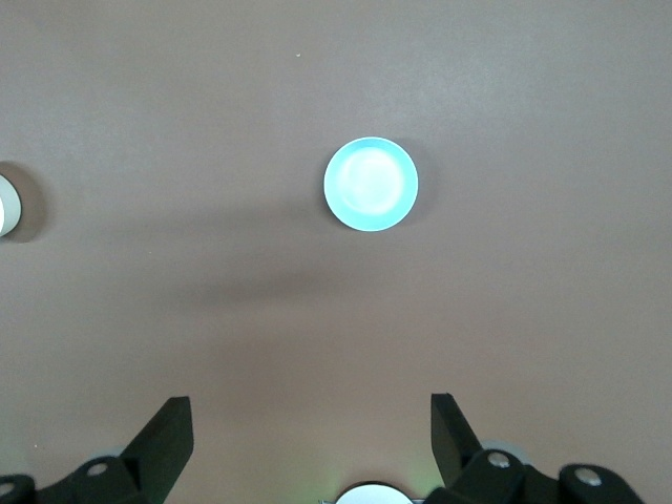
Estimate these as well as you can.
> State the up/down offset of the blue bowl at pixel (372, 175) from the gripper's pointing line in the gripper's own frame.
up by 11.9 centimeters
> From the fingertips, how far forward (along the gripper axis) is the blue bowl at pixel (372, 175)?
40.6 centimeters
> Which direction, left or right, aligns the end effector with the blue bowl at pixel (372, 175)?
right
